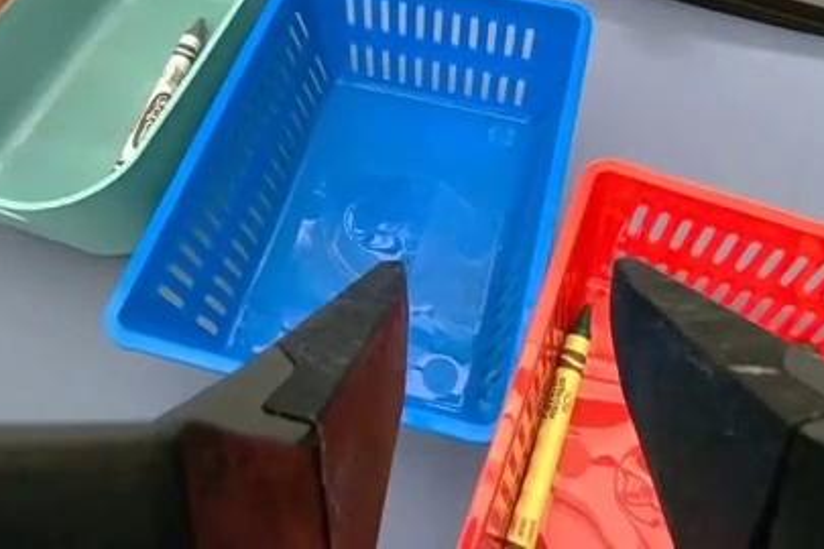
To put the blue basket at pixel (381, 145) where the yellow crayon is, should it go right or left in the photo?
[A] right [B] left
A
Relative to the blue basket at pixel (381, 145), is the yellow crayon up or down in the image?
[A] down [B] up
A
